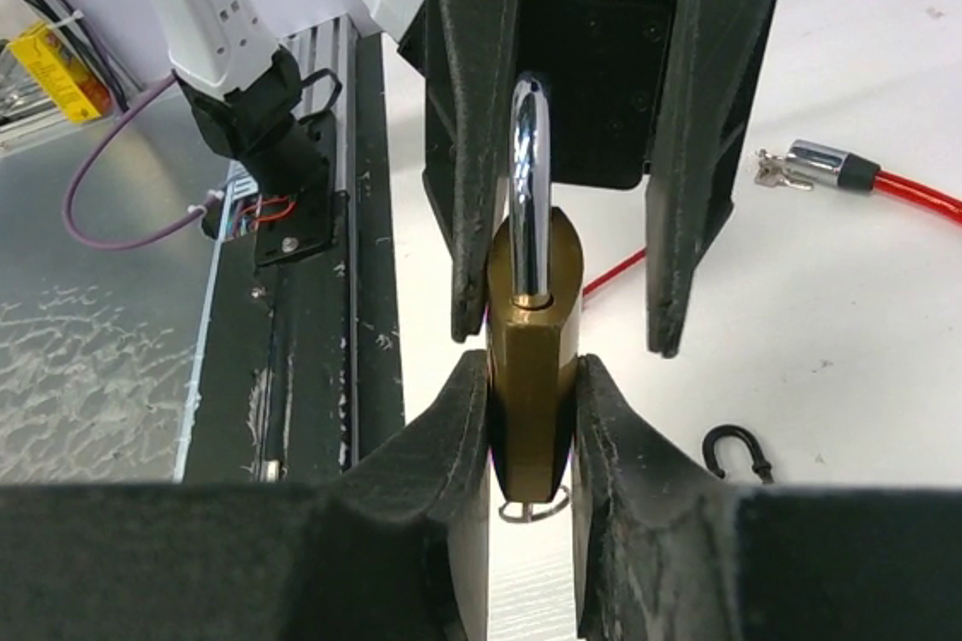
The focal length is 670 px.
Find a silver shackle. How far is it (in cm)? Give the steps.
Pixel: (528, 182)
Edges: (530, 74), (530, 301)
Span in pixels = 301 − 74 = 227 px
True span ≈ 3.5 cm
Distance from the camera = focal length × true span / span in pixels = 670 × 3.5 / 227 = 10.3 cm
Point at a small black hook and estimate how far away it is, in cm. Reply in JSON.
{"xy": [715, 440], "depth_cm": 38.2}
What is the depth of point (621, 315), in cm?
45.4
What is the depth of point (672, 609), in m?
0.047
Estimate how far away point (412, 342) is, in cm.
48.7
